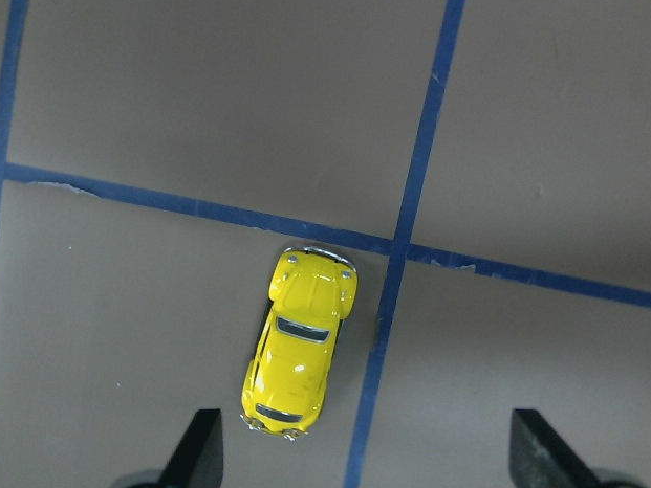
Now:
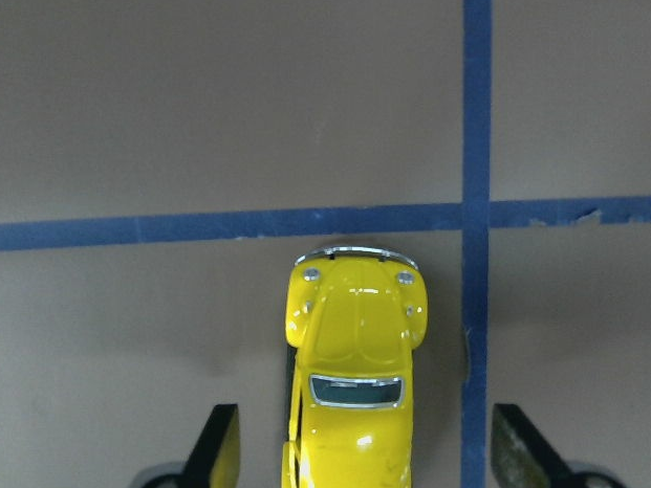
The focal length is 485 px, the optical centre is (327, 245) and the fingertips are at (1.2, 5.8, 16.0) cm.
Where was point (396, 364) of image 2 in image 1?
[328, 322]
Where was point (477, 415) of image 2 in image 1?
[375, 373]
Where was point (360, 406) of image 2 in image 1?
[301, 338]
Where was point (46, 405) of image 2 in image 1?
[110, 302]
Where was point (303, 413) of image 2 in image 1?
[268, 336]
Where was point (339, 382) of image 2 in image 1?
[293, 323]
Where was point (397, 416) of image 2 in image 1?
[320, 349]
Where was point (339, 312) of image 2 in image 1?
[302, 285]
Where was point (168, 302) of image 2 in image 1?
[203, 256]
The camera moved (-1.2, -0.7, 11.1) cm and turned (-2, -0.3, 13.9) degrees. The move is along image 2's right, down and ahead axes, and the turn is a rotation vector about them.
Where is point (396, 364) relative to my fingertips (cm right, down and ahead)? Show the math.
In image 1: (328, 322)
Lens distortion: small
Corrected for the turn = (328, 322) rotated by (2, 0.3, -13.9) degrees = (347, 302)
Parallax in y = 302 − 364 = -62 px
Pixels from centre = 302 − 245 = 57 px
Depth = (focal length × move down − pixels from centre × move ahead) ÷ parallax = (485 × (-0.7) − 57 × 11.1) ÷ (-62) = (-339.5 − 632.7) ÷ (-62) = -972.2 ÷ (-62) = 15.7 cm
Right of the camera = (x − centre x) × depth ÷ focal length = (396 − 327) × 15.7 ÷ 485 = 2.2 cm
Down from the camera = (y − centre y) × depth ÷ focal length = (364 − 245) × 15.7 ÷ 485 = 3.9 cm
Offset = (right, down, depth) − fingertips = (2.2, 3.9, 15.7) − (1.2, 5.8, 16.0) = (1.0, -1.9, -0.3) cm
Between the fingers? no
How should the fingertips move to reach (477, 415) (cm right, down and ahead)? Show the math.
In image 1: (375, 373)
Lens distortion: small
Corrected for the turn = (375, 373) rotated by (2, 0.3, -13.9) degrees = (404, 340)
Parallax in y = 340 − 415 = -75 px
Pixels from centre = 340 − 245 = 95 px
Depth = (focal length × move down − pixels from centre × move ahead) ÷ parallax = (485 × (-0.7) − 95 × 11.1) ÷ (-75) = (-339.5 − 1054.5) ÷ (-75) = -1394 ÷ (-75) = 18.6 cm
Right of the camera = (x − centre x) × depth ÷ focal length = (477 − 327) × 18.6 ÷ 485 = 5.8 cm
Down from the camera = (y − centre y) × depth ÷ focal length = (415 − 245) × 18.6 ÷ 485 = 6.5 cm
Offset = (right, down, depth) − fingertips = (5.8, 6.5, 18.6) − (1.2, 5.8, 16.0) = (4.6, 0.7, 2.6) cm
Between the fingers? no
